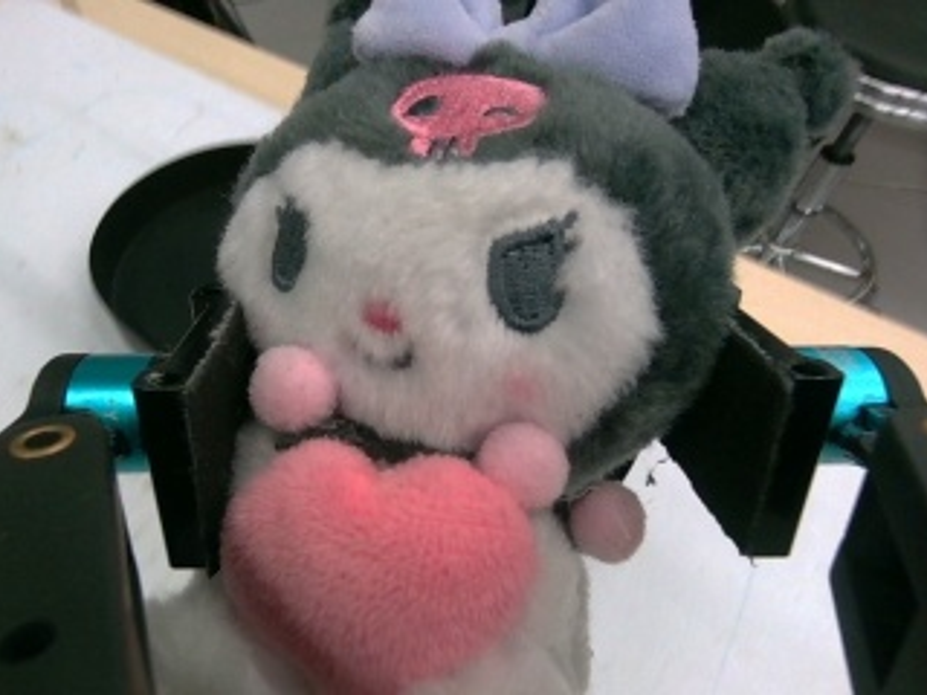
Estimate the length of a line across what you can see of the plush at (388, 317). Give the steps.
Physical size ≈ 6.7 cm
Opposite edges: (221, 243), (655, 436)
Apparent size = √((655 - 221)² + (436 - 243)²) = 475 px
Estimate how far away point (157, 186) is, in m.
0.362
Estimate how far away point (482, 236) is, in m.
0.077
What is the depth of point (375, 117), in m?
0.087
